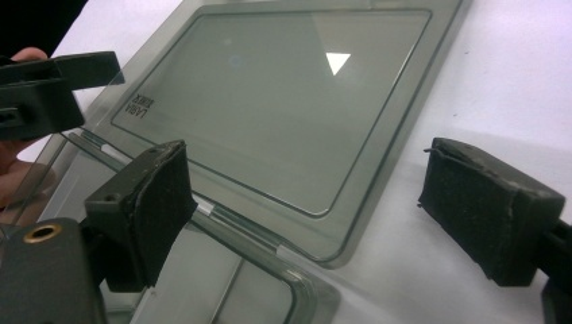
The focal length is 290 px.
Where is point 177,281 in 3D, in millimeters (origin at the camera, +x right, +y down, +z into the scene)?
(-53, 59, 145)

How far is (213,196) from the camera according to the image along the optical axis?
15.5cm

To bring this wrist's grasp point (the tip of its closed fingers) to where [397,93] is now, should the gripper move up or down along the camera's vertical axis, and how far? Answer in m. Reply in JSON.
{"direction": "up", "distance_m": 0.038}

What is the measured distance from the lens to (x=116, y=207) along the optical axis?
0.064 meters

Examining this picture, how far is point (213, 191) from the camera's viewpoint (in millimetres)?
157

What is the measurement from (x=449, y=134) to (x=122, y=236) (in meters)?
0.113

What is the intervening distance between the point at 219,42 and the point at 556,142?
19.4 centimetres

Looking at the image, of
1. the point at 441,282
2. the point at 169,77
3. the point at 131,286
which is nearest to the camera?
the point at 131,286

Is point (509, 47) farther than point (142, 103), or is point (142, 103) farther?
point (142, 103)

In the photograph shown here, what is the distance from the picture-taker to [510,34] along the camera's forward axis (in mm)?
114

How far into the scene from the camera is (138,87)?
242mm

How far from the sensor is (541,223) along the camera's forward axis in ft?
0.201

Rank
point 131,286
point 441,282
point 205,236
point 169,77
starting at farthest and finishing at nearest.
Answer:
point 169,77 → point 205,236 → point 441,282 → point 131,286

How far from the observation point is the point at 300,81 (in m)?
0.158

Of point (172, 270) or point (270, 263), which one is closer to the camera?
point (270, 263)

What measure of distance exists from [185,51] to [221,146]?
0.105 metres

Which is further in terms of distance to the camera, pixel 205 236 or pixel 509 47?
pixel 205 236

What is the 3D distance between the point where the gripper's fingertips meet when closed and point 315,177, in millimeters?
20

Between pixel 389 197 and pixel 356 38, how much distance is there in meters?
0.086

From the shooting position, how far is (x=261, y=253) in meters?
0.129

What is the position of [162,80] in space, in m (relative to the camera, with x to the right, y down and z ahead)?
(-0.095, -0.064, 0.227)

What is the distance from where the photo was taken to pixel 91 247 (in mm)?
63

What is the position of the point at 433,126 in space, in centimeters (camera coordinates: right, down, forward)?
(5.9, -1.5, 11.5)

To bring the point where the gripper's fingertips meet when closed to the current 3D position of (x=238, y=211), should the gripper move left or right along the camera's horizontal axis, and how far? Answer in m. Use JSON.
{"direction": "left", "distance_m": 0.032}

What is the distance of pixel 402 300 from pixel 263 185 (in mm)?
76

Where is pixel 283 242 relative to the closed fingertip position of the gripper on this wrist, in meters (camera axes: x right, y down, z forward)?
(-0.009, 0.026, 0.014)

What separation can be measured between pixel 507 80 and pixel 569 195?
4.5 cm
